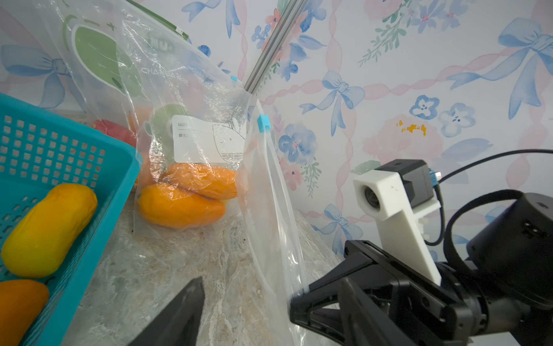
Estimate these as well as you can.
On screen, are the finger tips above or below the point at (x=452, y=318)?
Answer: The finger tips appear above the point at (x=452, y=318) in the photo.
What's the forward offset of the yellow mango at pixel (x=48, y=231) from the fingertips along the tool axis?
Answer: Looks like 11.0 cm.
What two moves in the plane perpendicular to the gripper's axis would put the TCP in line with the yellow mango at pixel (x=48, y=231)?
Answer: The gripper should go 25.8 cm left and 6.5 cm down.
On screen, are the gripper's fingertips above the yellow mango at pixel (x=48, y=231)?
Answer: No.
